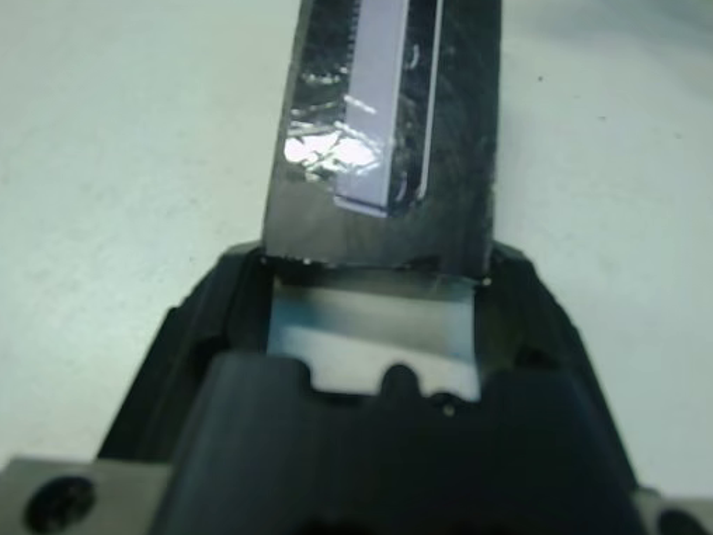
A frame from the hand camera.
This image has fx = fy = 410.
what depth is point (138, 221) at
14.5 cm
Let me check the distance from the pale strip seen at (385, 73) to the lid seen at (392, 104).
0.9 cm
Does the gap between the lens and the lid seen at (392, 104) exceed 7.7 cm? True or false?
true
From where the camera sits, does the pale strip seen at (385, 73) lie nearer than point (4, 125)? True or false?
true
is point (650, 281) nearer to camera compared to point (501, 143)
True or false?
true
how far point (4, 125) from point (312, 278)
13.8 cm
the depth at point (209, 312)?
8.1 cm
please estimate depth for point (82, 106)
16.6 cm
